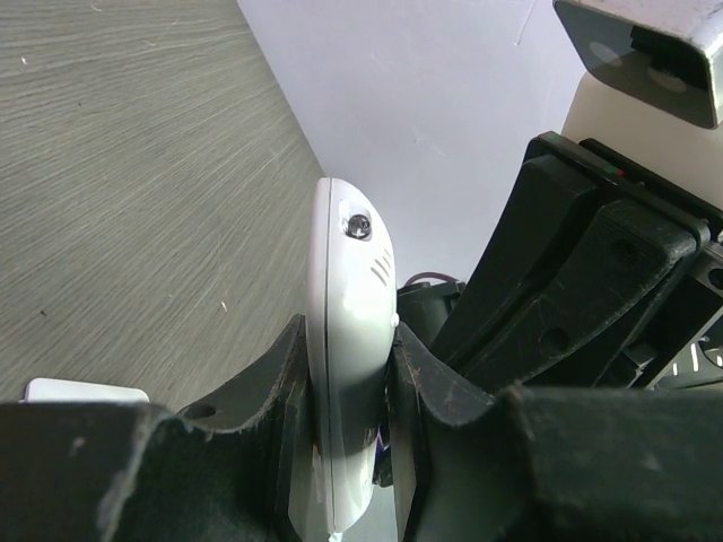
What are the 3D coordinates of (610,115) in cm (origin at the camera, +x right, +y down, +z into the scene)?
(7.4, -4.7, 13.2)

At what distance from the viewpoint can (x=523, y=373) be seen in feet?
0.46

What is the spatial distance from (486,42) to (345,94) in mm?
197

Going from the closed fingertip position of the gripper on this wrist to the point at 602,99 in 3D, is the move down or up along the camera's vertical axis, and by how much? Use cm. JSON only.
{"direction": "up", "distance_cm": 7.0}

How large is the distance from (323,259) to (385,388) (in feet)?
0.14

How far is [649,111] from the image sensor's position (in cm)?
12.2

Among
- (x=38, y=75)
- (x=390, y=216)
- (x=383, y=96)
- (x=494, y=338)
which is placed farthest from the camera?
(x=390, y=216)

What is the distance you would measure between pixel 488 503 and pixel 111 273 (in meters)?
0.27

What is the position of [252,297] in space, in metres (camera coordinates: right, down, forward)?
(-0.095, 0.021, 0.381)

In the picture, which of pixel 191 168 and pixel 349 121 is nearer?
pixel 191 168

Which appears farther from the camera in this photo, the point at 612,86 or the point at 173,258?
the point at 173,258

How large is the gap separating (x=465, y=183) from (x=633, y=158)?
0.56 meters

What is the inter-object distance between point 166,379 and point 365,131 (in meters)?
0.48

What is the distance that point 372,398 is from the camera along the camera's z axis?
0.358ft

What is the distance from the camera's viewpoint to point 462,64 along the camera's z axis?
1.918 feet

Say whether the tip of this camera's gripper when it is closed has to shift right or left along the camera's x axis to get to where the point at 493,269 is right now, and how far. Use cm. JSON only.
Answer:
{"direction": "right", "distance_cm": 4.7}

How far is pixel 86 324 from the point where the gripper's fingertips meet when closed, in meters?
0.17

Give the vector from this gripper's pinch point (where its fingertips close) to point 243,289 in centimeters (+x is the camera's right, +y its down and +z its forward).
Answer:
(-9.7, -0.5, 22.3)

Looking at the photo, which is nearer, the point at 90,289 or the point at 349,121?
the point at 90,289

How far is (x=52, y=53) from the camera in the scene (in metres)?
0.27

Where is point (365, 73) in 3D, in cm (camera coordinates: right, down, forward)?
(0.4, -27.1, 60.1)

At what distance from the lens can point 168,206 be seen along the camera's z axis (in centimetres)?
32.0

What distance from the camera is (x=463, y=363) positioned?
0.515 ft

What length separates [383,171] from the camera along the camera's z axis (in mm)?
673

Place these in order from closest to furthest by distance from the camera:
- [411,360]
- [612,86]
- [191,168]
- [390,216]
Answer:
[411,360]
[612,86]
[191,168]
[390,216]

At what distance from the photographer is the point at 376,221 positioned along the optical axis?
0.11 meters

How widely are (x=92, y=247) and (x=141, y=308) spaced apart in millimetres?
45
